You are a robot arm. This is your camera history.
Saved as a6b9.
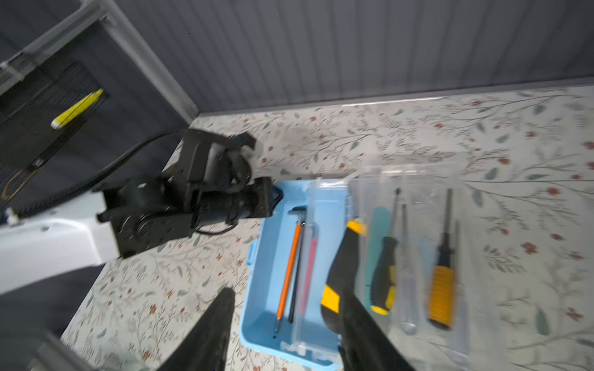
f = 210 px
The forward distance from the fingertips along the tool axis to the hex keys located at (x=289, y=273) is 8.5 inches.
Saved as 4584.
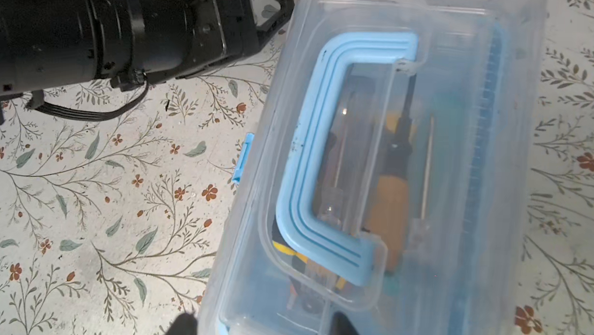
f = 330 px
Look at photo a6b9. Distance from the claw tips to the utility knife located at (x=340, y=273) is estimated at 8.8 inches.
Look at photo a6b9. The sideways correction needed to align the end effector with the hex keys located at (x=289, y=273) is 0.4 inches to the right.
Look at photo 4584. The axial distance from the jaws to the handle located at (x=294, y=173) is 3.5 inches.
